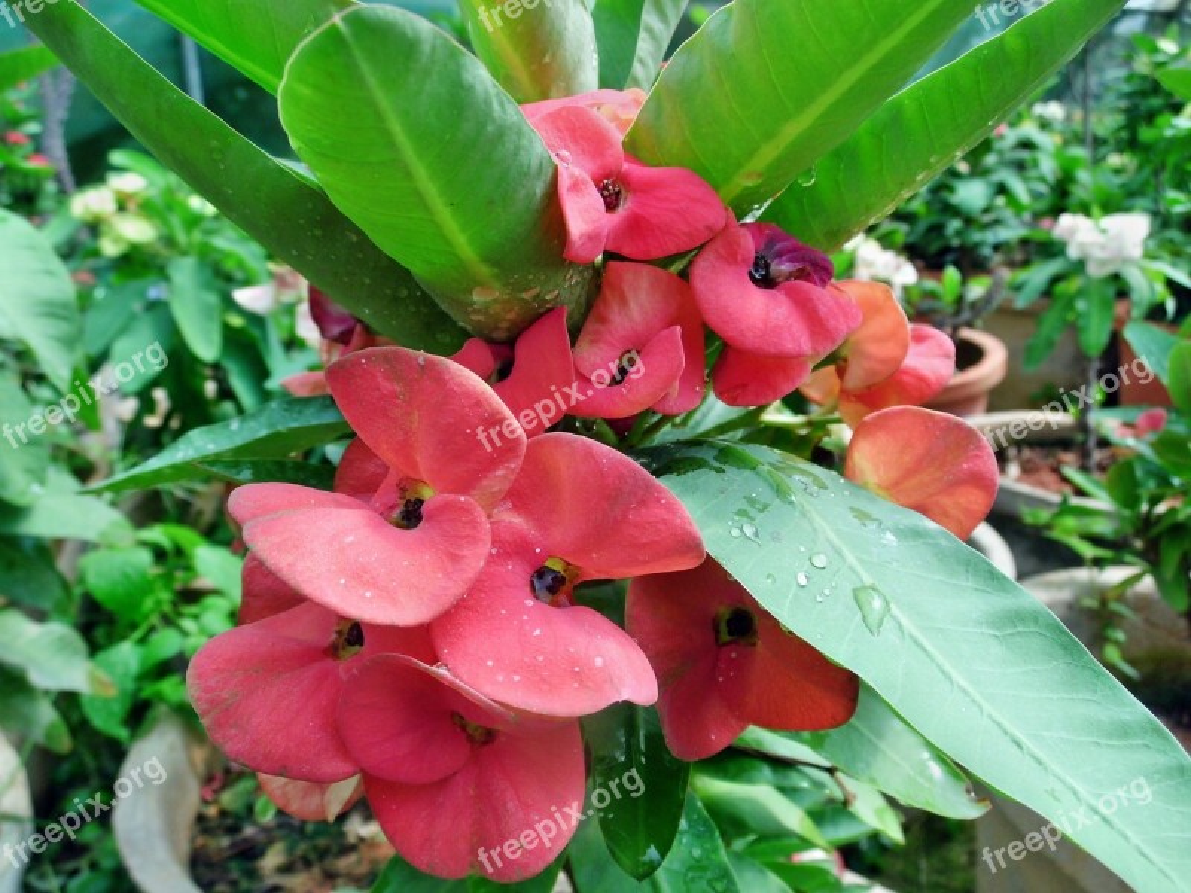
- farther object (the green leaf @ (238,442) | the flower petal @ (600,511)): The green leaf.
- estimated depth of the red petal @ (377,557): 18.4 centimeters.
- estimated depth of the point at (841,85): 21.3 centimeters.
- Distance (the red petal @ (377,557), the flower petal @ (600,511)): 3.5 centimeters.
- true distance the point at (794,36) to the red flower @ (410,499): 9.5 centimeters.
